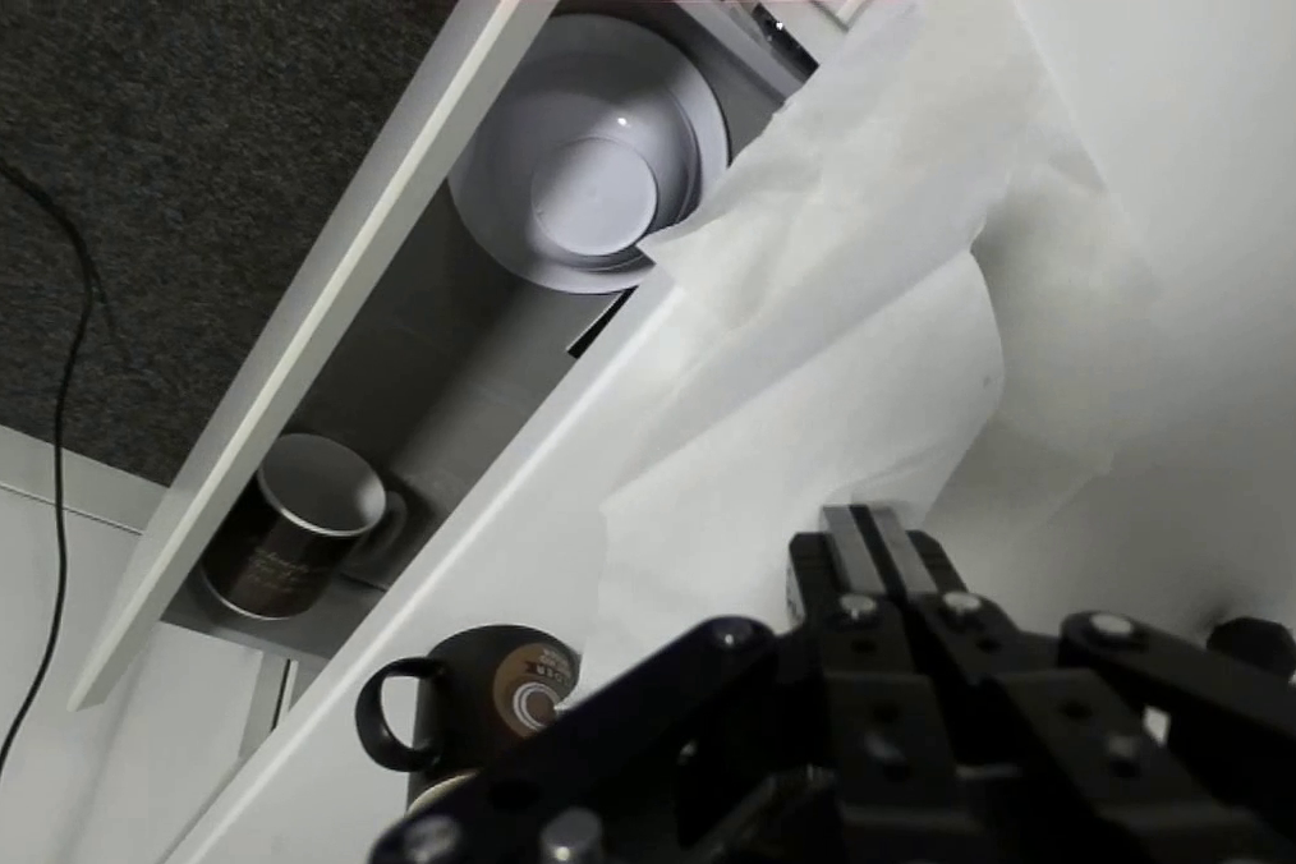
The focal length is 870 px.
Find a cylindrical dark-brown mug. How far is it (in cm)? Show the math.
Location: (292, 536)
Opposite edges: (240, 614), (349, 450)
Size in the image = √((349 - 240)² + (614 - 450)²) = 197 px
True size ≈ 13.1 cm
Distance from the camera = focal length · true size / size in the image = 870 · 13.1 / 197 = 57.9 cm
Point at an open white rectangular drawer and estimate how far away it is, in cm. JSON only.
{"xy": [355, 256], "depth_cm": 39.6}
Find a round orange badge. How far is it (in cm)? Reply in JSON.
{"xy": [534, 685], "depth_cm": 45.2}
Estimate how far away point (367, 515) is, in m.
0.608
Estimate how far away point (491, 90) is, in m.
0.366
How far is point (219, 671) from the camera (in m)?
1.312
